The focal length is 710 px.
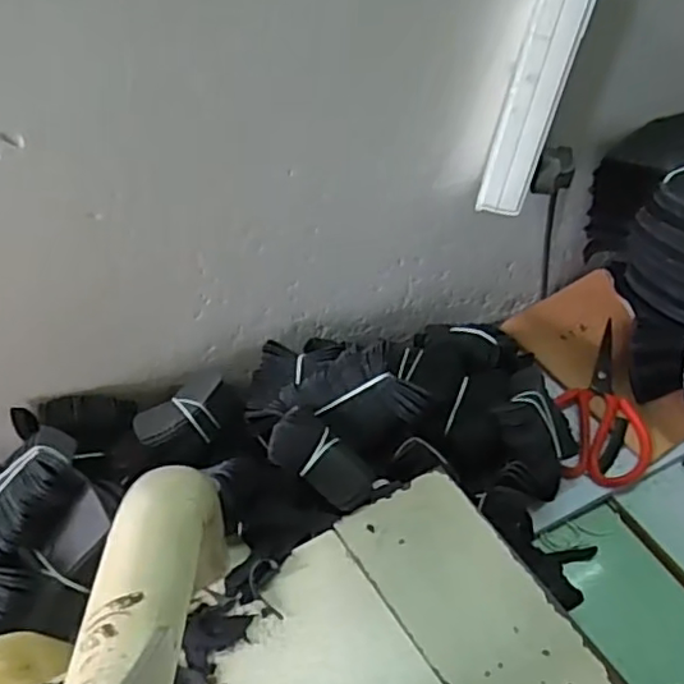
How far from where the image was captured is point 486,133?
1.792 feet

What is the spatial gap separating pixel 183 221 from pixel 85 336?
113 millimetres

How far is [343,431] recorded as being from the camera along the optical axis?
0.509 m

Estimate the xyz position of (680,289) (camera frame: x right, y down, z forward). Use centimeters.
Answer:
(29.3, -4.5, 60.9)

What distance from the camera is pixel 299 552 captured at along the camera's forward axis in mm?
431

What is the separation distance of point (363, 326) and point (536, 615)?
30.7 cm

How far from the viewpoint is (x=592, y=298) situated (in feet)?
2.473

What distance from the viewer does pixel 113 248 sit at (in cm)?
46.2

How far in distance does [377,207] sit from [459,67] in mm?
115

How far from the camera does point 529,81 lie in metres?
0.482

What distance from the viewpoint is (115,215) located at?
44.3 cm

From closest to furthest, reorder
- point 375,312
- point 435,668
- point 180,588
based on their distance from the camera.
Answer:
1. point 180,588
2. point 435,668
3. point 375,312

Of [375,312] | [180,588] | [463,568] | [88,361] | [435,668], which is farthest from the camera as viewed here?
[375,312]

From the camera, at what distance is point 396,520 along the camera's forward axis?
45.1cm

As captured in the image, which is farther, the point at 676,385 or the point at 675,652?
the point at 676,385

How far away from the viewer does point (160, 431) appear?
51.1cm

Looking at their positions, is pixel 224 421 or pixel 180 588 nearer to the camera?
pixel 180 588

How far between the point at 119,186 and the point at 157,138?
0.036 metres

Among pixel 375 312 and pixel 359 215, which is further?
pixel 375 312

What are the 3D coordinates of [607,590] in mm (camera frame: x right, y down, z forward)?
(220, 205, 573)

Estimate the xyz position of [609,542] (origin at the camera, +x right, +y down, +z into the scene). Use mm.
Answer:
(232, 174, 603)

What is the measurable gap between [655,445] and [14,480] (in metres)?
0.534

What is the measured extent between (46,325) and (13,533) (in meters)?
0.138
